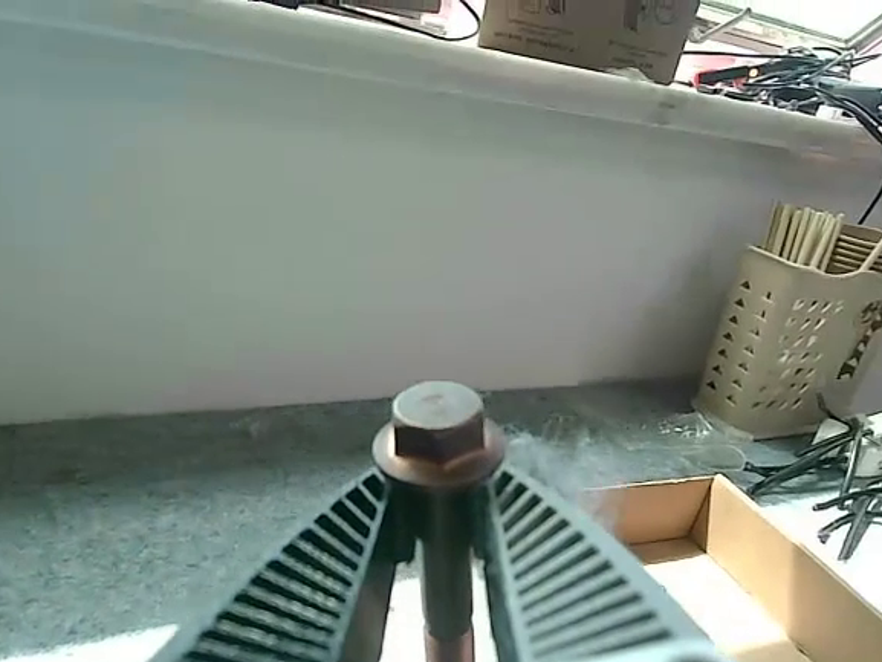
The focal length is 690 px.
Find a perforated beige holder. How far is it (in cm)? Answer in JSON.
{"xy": [800, 321], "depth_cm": 54.4}
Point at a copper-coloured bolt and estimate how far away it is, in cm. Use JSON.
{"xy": [442, 535], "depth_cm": 11.4}
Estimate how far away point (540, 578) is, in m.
0.09
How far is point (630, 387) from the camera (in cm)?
65.7
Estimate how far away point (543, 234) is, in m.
0.54
